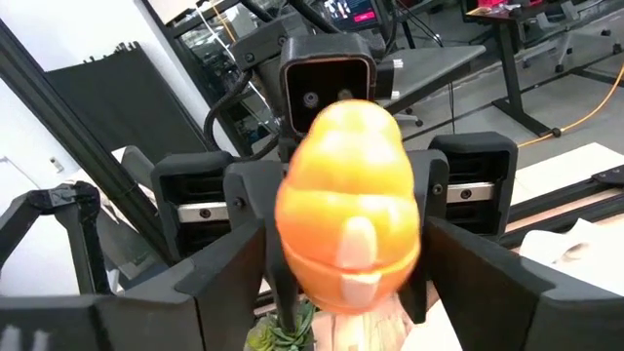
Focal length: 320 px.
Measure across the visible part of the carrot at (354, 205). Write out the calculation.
Actual size ≈ 4.0 cm
Opposite edges: (275, 218), (414, 197)
Apparent size = √((414 − 275)² + (218 − 197)²) = 141 px
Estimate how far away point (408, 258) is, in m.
0.09
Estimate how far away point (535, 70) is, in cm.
288.1
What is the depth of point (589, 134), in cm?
189.2
